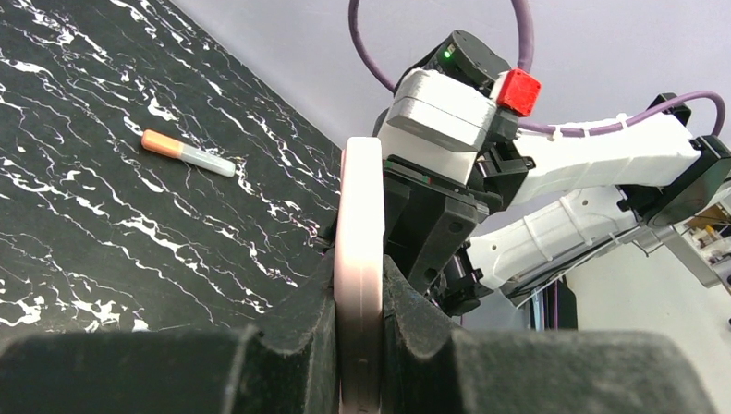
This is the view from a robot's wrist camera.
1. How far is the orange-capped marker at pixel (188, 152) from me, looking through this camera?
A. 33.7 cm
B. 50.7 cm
B. 50.7 cm
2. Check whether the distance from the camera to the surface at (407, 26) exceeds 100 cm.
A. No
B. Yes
A. No
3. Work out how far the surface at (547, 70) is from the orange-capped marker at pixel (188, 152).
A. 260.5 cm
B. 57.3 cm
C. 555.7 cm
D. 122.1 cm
B. 57.3 cm
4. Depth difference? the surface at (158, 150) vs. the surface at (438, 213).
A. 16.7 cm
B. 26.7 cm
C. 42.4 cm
B. 26.7 cm
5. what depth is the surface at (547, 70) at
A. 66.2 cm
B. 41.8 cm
A. 66.2 cm
